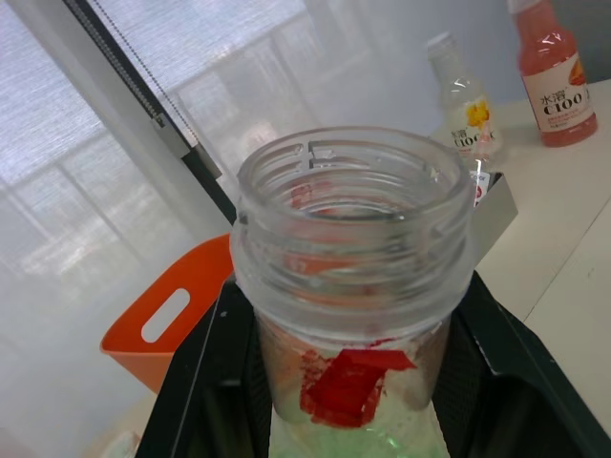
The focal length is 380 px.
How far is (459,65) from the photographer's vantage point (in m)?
0.485

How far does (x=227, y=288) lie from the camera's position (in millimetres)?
72

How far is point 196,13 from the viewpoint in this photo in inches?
26.11

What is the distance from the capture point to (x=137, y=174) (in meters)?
0.646

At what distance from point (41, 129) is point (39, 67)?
0.090 meters

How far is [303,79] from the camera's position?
779 millimetres

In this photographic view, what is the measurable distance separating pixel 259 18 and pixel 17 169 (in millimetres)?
494

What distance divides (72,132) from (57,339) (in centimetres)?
33.2

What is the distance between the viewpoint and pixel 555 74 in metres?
0.444

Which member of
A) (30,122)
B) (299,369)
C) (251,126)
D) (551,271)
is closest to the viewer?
(299,369)

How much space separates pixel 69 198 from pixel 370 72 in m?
0.659

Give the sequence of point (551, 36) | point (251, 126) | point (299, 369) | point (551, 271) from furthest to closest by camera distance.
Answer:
point (251, 126), point (551, 36), point (551, 271), point (299, 369)

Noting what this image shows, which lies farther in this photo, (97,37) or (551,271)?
(97,37)

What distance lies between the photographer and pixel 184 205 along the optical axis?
2.245ft

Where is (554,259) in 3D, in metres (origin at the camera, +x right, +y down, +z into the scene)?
(0.232, 0.030, 0.343)

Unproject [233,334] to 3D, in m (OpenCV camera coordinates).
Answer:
(-0.012, 0.018, 0.063)

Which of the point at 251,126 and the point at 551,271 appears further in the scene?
the point at 251,126

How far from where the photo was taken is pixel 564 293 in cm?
30.8

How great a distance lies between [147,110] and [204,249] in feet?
0.990

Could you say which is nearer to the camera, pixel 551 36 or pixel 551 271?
pixel 551 271

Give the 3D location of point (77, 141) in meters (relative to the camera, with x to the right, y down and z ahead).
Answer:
(-0.358, -0.134, 0.595)

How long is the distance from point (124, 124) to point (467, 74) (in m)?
0.528

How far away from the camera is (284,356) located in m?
0.063
